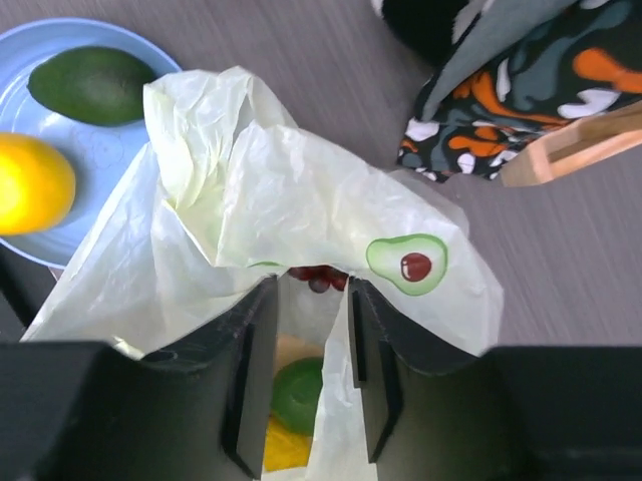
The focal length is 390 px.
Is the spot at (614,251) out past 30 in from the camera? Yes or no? No
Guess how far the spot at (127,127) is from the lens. 33.1 cm
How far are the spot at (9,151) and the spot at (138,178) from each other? 8.3 cm
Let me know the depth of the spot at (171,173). 25.3 cm
